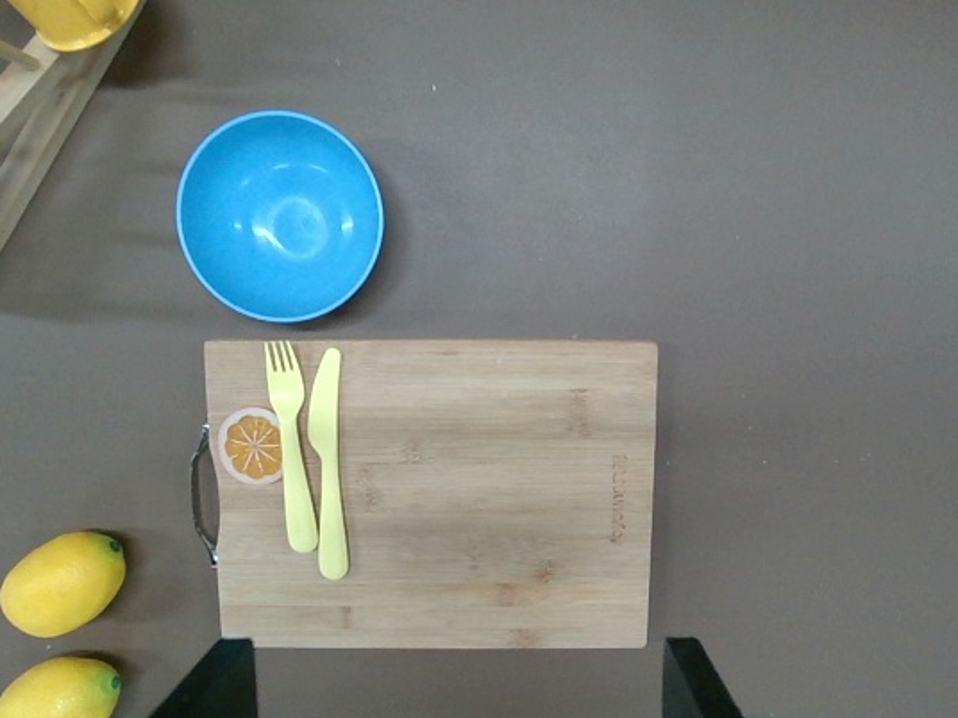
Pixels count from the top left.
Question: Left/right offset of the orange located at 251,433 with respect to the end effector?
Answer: I'd say 174 mm to the left.

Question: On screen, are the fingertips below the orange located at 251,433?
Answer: Yes.

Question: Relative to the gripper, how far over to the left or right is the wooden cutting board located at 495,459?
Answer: Maybe 4 mm to the right.

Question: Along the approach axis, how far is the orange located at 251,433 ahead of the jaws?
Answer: Looks like 339 mm.

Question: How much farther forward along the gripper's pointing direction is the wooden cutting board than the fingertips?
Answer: Close to 347 mm.

